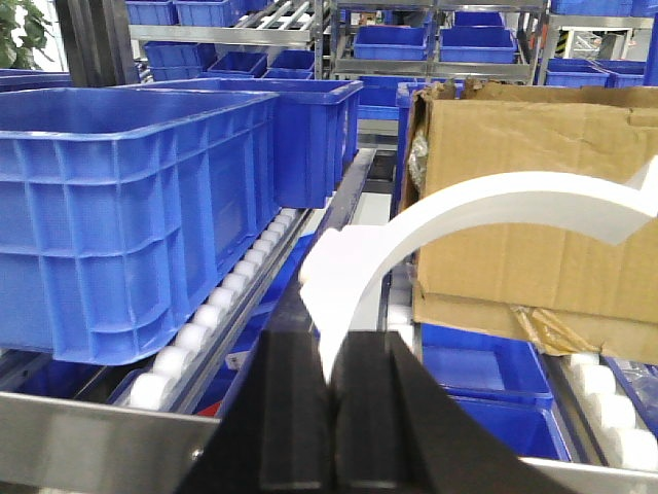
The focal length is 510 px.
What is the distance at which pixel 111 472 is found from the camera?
1.119ft

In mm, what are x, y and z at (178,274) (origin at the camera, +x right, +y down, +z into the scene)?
(-134, 41, 459)

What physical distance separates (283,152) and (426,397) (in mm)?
731

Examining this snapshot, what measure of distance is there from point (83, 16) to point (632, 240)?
1008mm

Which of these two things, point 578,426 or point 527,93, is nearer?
point 578,426

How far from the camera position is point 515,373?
1.250 m

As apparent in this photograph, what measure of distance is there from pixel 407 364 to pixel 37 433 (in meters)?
0.339

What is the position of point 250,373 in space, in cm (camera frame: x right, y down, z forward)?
(-1.4, 2.7, 9.4)

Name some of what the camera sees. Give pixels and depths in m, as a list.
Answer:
- large blue crate (124, 206): 0.380 m
- roller track (231, 293): 0.559 m
- torn cardboard box (514, 273): 0.454 m

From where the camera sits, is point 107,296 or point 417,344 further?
point 417,344

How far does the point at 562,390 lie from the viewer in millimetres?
454

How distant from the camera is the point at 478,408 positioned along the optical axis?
1010 millimetres

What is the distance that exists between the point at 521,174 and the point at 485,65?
3083 mm

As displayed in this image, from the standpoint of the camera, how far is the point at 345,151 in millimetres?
1094

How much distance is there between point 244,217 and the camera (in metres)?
0.657

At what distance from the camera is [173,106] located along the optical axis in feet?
2.428

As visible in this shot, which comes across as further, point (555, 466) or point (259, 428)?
point (555, 466)

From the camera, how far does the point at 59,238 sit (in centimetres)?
38.2
